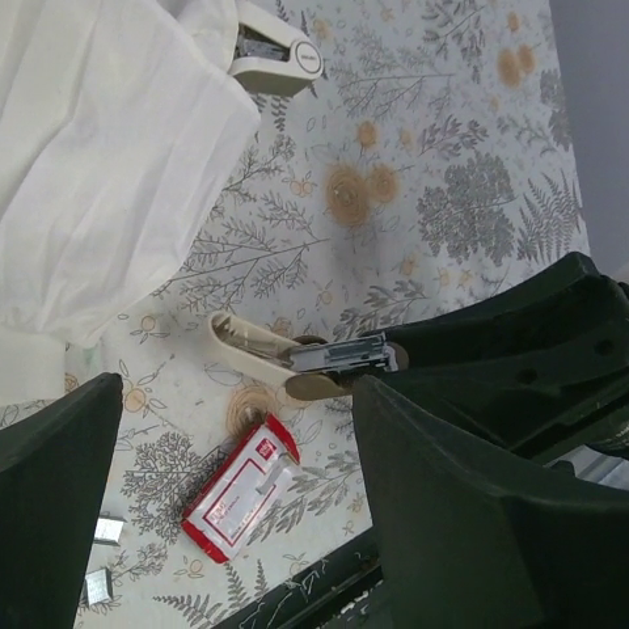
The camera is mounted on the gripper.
finger-to-white stapler gap = 0.234 m.
finger-to-big white pleated cloth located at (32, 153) gap = 0.143 m.
